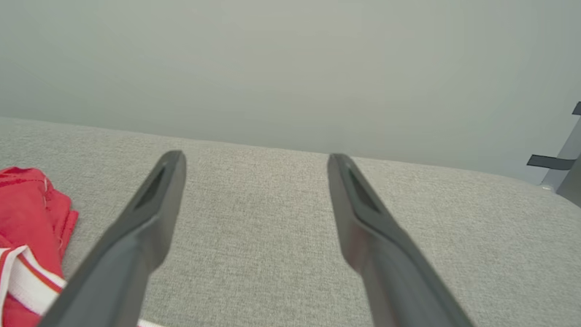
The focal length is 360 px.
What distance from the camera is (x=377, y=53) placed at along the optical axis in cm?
50.2

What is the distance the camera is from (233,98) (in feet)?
1.830

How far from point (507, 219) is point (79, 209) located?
0.362 meters

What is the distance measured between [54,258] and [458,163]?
0.562 metres

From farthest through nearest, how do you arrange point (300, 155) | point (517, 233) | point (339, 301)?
1. point (300, 155)
2. point (517, 233)
3. point (339, 301)

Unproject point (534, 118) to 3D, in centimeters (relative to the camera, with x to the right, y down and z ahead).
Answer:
(34.2, -6.5, 54.3)

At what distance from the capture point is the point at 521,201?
14.79 inches

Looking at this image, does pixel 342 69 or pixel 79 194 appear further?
pixel 342 69

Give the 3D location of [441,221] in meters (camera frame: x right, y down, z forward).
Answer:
(0.124, 0.048, 0.323)

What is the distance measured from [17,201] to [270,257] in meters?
0.175

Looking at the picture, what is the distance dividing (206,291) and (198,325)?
0.022 metres

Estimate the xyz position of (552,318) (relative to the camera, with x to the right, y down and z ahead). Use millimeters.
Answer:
(169, 100, 260)

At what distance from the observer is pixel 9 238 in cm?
20.3

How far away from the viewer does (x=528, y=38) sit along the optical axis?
1.559 ft

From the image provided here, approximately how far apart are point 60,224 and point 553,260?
1.217 ft

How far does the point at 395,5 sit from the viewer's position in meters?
0.462

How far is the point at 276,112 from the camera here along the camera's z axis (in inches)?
22.33

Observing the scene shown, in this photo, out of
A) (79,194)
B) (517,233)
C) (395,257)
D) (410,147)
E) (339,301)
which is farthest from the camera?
(410,147)

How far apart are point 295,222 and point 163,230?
0.212 meters

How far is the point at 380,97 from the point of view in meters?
0.540

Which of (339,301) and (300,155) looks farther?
(300,155)

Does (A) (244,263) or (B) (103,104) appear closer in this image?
(A) (244,263)

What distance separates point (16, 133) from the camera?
0.343 m
